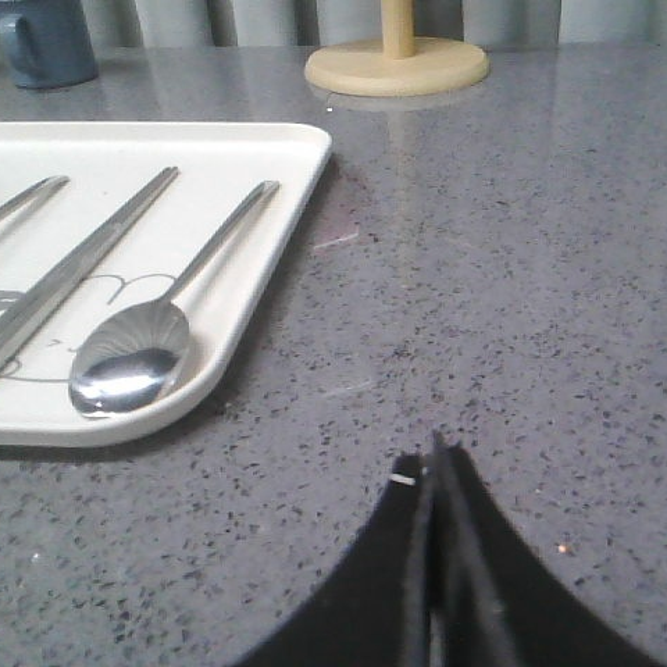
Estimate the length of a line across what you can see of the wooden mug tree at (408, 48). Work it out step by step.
Real span ~ 13.0 cm
Edges: (324, 48), (478, 48)
Apparent span = 478 - 324 = 154 px
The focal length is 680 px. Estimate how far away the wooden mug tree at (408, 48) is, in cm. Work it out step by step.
Distance from the camera = focal length * real span / apparent span = 680 * 13.0 / 154 = 57.4 cm
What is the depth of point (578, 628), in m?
0.066
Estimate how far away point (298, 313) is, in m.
0.263
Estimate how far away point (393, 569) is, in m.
0.079
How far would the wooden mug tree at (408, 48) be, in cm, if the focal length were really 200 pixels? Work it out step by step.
Distance from the camera = focal length * real span / apparent span = 200 * 13.0 / 154 = 16.9 cm
